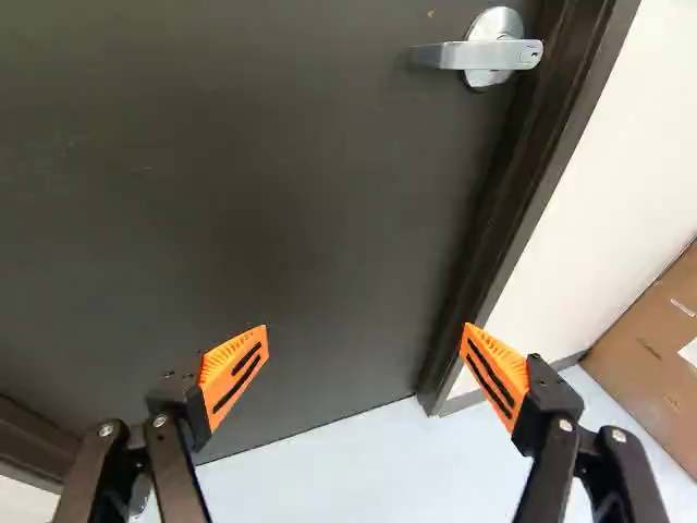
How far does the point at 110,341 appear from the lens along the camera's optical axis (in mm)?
425

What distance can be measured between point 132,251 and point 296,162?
0.250 m

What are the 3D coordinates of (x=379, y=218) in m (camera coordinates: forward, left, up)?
(0.422, -0.038, 0.088)

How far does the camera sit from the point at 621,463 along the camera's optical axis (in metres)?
0.087

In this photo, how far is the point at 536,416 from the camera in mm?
109

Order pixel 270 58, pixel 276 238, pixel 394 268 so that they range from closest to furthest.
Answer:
pixel 270 58
pixel 276 238
pixel 394 268

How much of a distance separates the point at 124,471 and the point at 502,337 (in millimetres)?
751

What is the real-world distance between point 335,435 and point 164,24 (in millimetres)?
954

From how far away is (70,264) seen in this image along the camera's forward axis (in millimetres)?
329

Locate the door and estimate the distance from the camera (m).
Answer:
[241,218], 0.361 m

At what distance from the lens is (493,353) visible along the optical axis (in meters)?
0.143

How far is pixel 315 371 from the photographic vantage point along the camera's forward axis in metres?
0.649

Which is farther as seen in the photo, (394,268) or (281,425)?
(281,425)

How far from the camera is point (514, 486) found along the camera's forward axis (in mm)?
725

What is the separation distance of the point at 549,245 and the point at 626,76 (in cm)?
26.1

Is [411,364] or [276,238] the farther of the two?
[411,364]

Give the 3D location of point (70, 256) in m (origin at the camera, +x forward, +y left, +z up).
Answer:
(0.323, 0.364, 0.020)

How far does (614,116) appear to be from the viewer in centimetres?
34.3
